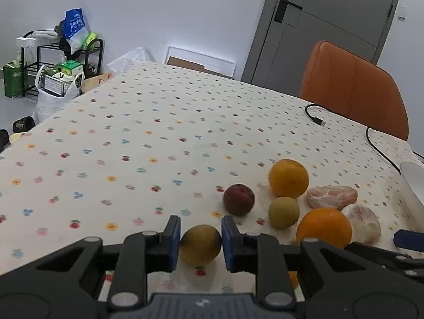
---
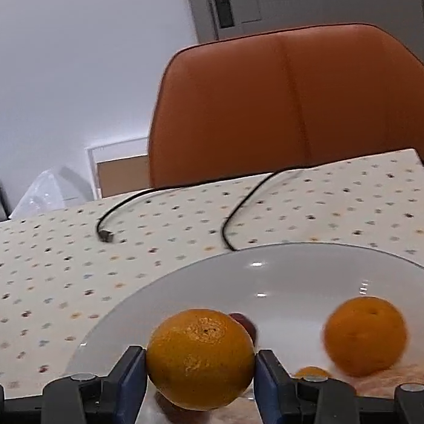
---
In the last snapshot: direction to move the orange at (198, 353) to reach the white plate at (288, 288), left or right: right
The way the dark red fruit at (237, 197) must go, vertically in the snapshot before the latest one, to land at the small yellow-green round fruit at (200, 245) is down.
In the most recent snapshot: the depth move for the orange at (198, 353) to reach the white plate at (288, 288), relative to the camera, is farther
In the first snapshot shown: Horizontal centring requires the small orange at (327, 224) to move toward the left.
